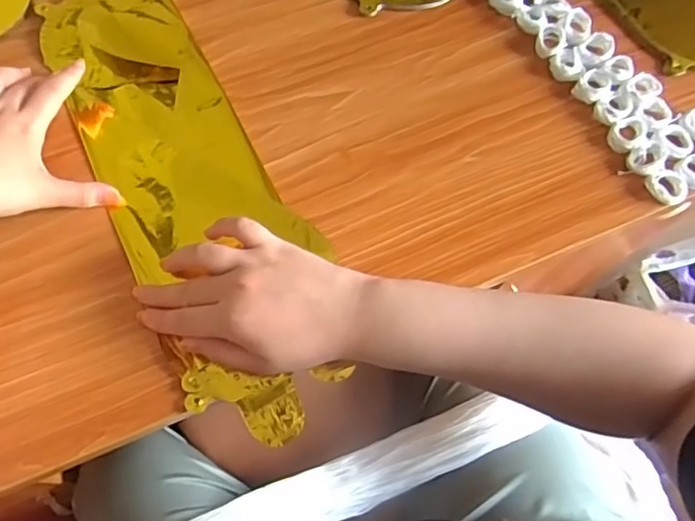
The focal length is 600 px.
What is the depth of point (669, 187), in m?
0.475
